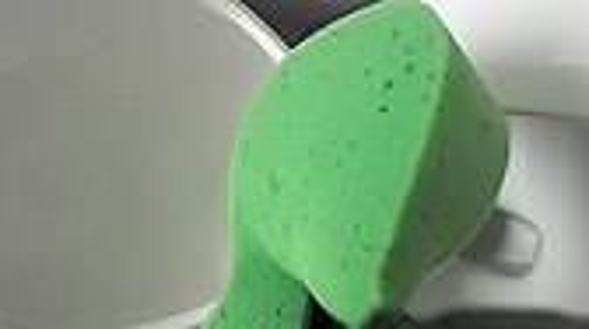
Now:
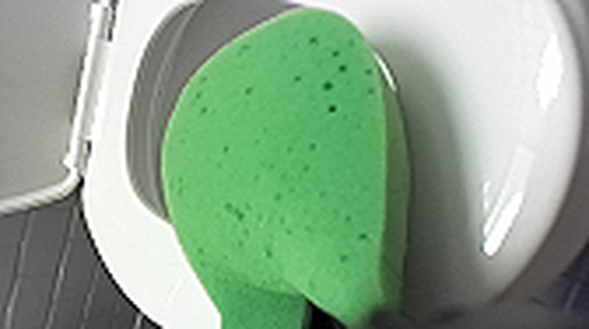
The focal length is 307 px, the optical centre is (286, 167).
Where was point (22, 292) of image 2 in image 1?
out of view
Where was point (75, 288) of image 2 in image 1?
out of view
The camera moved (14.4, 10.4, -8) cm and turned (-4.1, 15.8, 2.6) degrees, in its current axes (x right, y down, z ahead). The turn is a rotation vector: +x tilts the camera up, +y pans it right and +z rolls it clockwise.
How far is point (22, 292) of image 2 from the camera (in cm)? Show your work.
Match in image 1: out of view, so can't triangulate
Estimated depth: about 66.9 cm
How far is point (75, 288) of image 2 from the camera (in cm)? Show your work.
Match in image 1: out of view, so can't triangulate
Estimated depth: about 74.6 cm
